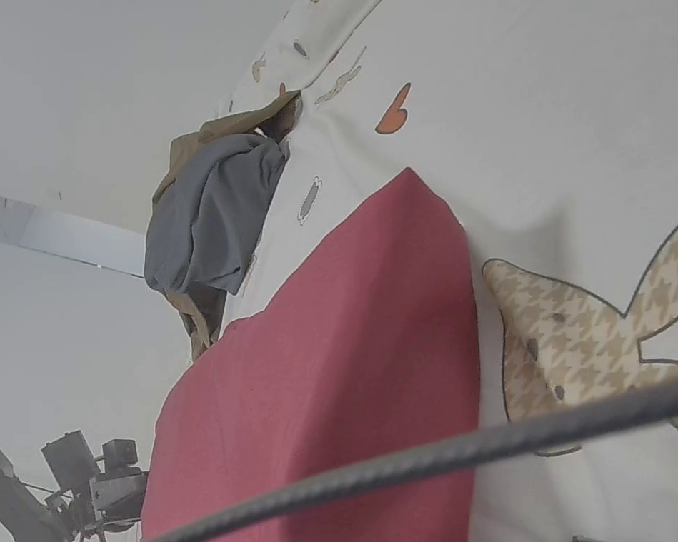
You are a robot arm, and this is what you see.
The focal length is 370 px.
Operator: what depth is point (668,364) at
Robot: About 5.5 centimetres.
Operator: Estimate the camera's range to point (124,370).
Robot: That's 275.1 centimetres.
Operator: Tell me how far into the scene point (579,254) sits, measured from the camera.
Robot: Close to 8.6 centimetres.
Operator: Tell me how far into the scene point (431,73) sits, measured from the camera.
Robot: About 21.6 centimetres from the camera.
Operator: Could you estimate how far point (406,250) is from the camera?
Robot: The camera is 9.2 centimetres from point (406,250).
Operator: Need depth of point (211,86) from the camera.
Robot: 122.4 centimetres, roughly.
Operator: How far does point (123,308) lie from the point of view of this shot?
Robot: Approximately 303.6 centimetres.
